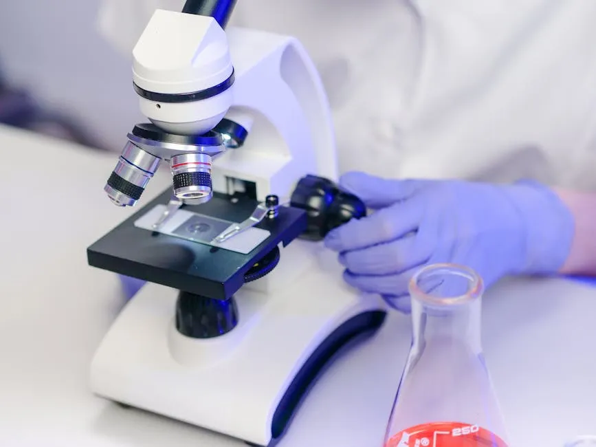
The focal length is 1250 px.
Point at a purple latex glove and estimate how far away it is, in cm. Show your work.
Pixel: (449, 230)
Edges: (325, 238), (572, 226)
Size in the image = √((572 − 325)² + (238 − 226)²) = 247 px
Physical size ≈ 17.3 cm
Distance from the camera = focal length × physical size ÷ size in the image = 1250 × 17.3 ÷ 247 = 87.6 cm
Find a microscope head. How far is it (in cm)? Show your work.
Pixel: (177, 106)
Edges: (133, 205), (196, 15)
Size in the image = √((196 − 133)² + (205 − 15)²) = 200 px
Physical size ≈ 11.1 cm
Distance from the camera = focal length × physical size ÷ size in the image = 1250 × 11.1 ÷ 200 = 69.4 cm
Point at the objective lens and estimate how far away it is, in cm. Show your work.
Pixel: (130, 175)
Edges: (115, 204), (144, 150)
Size in the image = √((144 − 115)² + (204 − 150)²) = 61 px
Physical size ≈ 3.4 cm
Distance from the camera = focal length × physical size ÷ size in the image = 1250 × 3.4 ÷ 61 = 69.7 cm
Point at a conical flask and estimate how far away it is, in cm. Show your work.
Pixel: (445, 367)
Edges: (445, 445), (447, 264)
Size in the image = √((447 − 445)² + (445 − 264)²) = 181 px
Physical size ≈ 10.3 cm
Distance from the camera = focal length × physical size ÷ size in the image = 1250 × 10.3 ÷ 181 = 71.1 cm
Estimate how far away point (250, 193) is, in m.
0.838
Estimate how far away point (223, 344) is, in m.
0.803
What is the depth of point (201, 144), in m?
0.700
